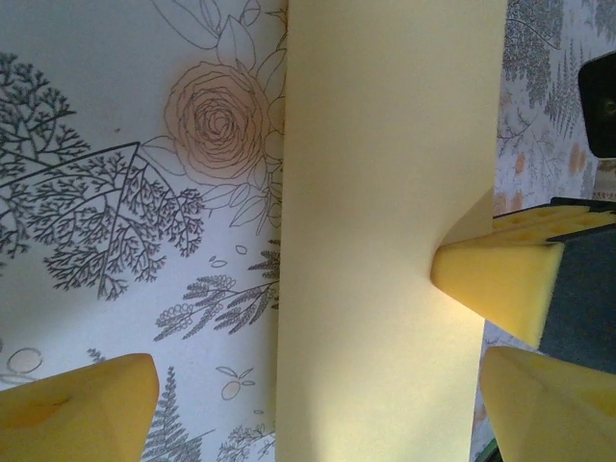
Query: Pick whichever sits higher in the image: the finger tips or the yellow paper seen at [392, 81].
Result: the yellow paper seen at [392, 81]
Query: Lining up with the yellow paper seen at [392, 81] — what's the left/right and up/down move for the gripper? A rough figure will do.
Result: right 2 cm / up 6 cm
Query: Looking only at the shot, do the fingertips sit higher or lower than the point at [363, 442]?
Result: higher
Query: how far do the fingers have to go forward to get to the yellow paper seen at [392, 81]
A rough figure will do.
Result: 6 cm
